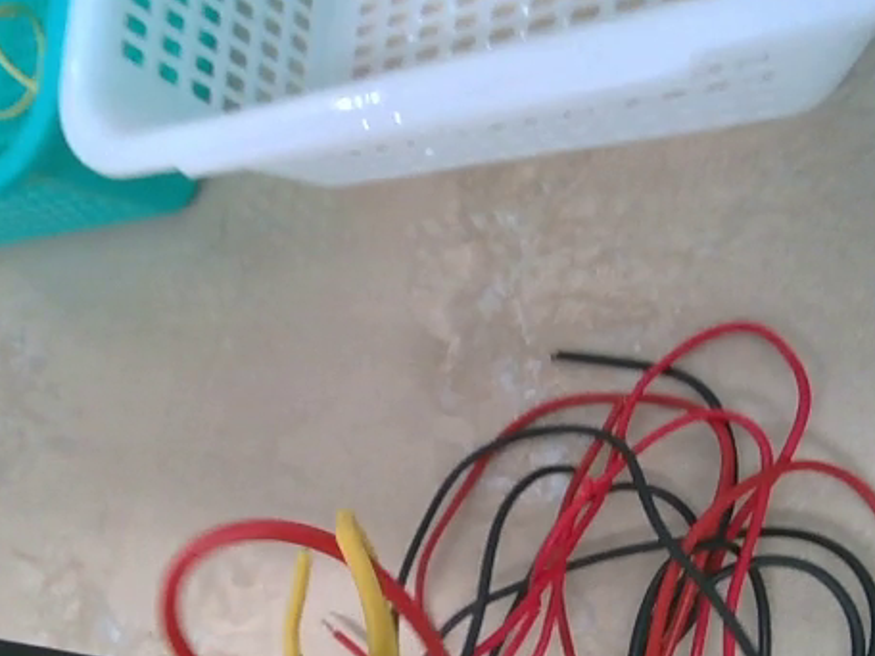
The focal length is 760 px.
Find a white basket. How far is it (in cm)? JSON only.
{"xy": [350, 106], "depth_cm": 19.1}
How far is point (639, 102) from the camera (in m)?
0.21
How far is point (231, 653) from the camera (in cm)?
31.9
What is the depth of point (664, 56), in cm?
15.2
